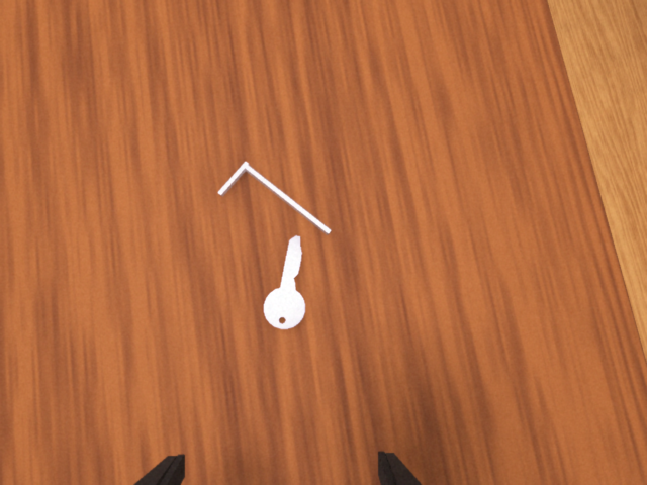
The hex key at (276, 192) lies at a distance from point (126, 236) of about 8.8 centimetres.
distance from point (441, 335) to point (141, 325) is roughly 16.4 centimetres
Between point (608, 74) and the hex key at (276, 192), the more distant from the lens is point (608, 74).
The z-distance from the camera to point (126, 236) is 27.1 centimetres.
